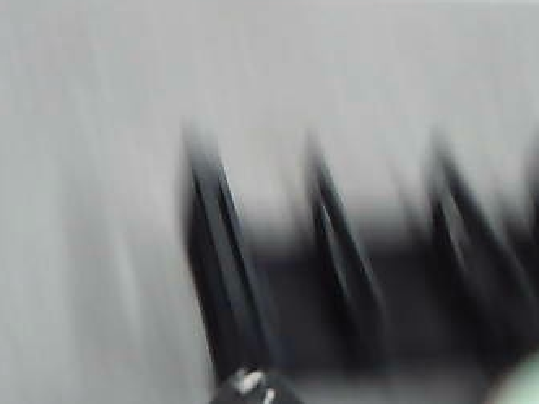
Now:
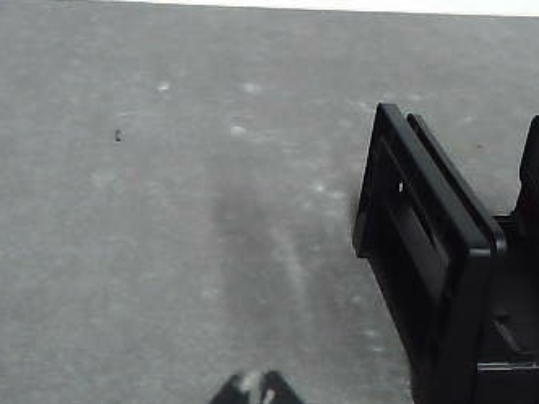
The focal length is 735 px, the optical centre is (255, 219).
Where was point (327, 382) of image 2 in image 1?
[143, 381]
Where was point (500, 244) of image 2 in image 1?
[253, 302]
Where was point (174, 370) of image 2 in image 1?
[23, 379]
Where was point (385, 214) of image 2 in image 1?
[197, 237]
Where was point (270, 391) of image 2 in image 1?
on the gripper
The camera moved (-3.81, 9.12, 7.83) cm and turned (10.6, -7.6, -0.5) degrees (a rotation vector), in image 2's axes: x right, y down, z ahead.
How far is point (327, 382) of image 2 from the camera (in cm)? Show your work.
Match in image 1: (143, 381)
Lens distortion: small
With the camera's turn undone = (143, 381) rotated by (-10.6, 7.6, 0.5) degrees = (236, 528)
Shift in y = 528 - 382 = 146 px
Pixels from centre = 528 - 219 = 309 px
Depth = (focal length * move down - pixels from centre * move ahead) / shift = (735 * 9.12 - 309 * 7.83) / 146 = (6703.2 - 2419.47) / 146 = 4283.73 / 146 = 29.3 cm
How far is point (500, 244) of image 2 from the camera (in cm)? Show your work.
Match in image 1: (253, 302)
Lens distortion: small
With the camera's turn undone = (253, 302) rotated by (-10.6, 7.6, 0.5) degrees = (352, 446)
Shift in y = 446 - 244 = 202 px
Pixels from centre = 446 - 219 = 227 px
Depth = (focal length * move down - pixels from centre * move ahead) / shift = (735 * 9.12 - 227 * 7.83) / 202 = (6703.2 - 1777.41) / 202 = 4925.79 / 202 = 24.4 cm
